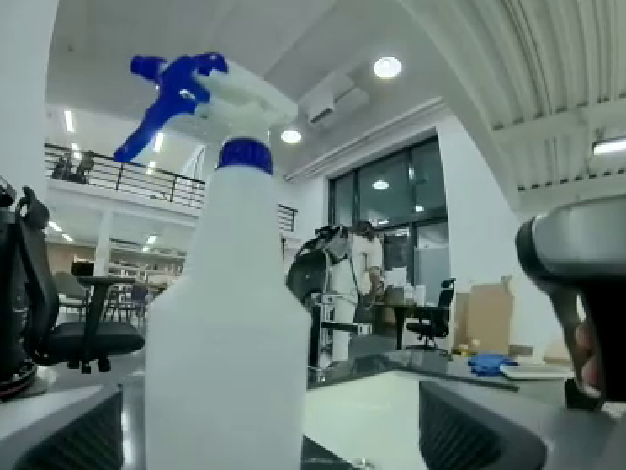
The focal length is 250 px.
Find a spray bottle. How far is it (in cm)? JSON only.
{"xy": [226, 395], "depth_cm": 9.5}
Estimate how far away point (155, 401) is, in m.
0.095
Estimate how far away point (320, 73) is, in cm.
427.2
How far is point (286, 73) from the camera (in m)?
4.323
